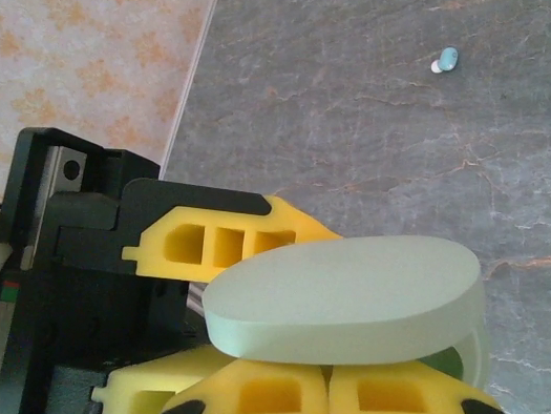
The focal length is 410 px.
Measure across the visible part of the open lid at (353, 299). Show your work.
Physical size ≈ 5.8 cm
Edges: (212, 282), (483, 316)
Apparent size = √((483 − 212)² + (316 − 282)²) = 273 px
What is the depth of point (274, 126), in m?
0.518
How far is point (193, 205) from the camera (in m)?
0.111
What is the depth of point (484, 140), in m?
0.371
